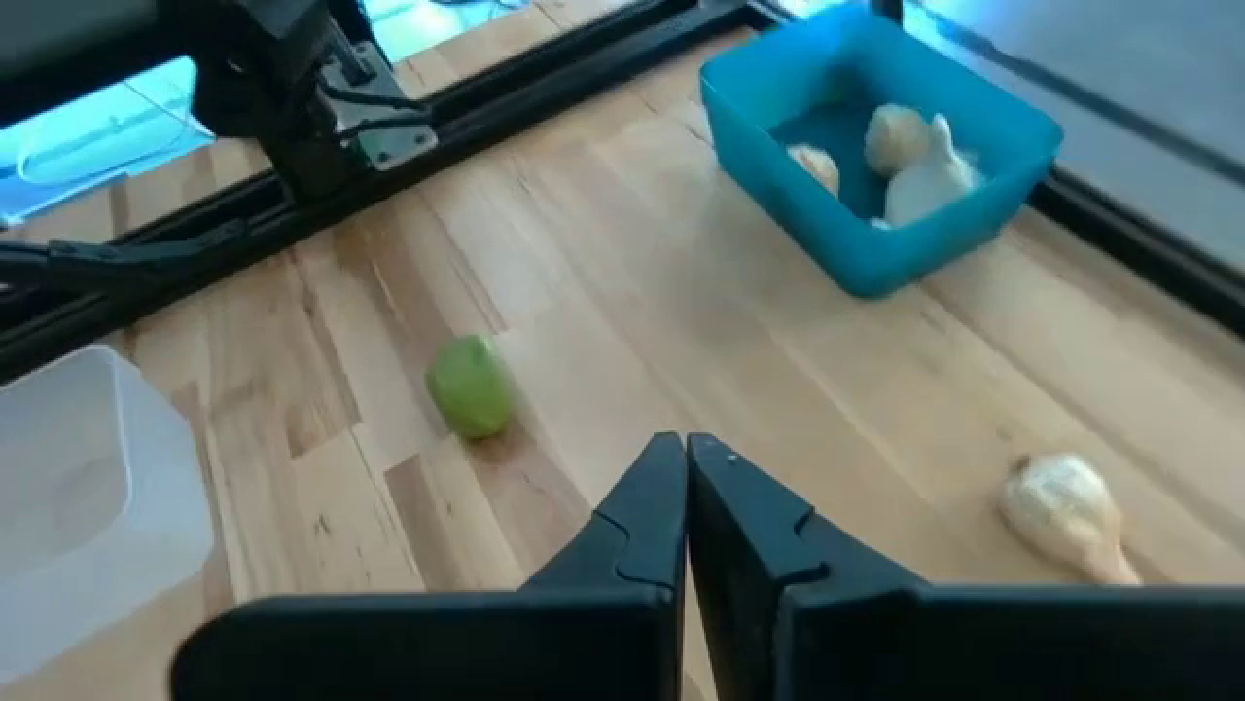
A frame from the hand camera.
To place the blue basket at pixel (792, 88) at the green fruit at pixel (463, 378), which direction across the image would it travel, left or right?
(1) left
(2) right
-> (1)
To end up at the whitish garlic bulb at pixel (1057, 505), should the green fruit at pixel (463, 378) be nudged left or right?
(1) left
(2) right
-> (2)
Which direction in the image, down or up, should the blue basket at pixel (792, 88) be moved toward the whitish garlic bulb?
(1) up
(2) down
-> (2)
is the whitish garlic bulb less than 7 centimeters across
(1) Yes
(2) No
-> (1)
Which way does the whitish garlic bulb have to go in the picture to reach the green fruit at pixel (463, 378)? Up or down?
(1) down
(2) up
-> (2)
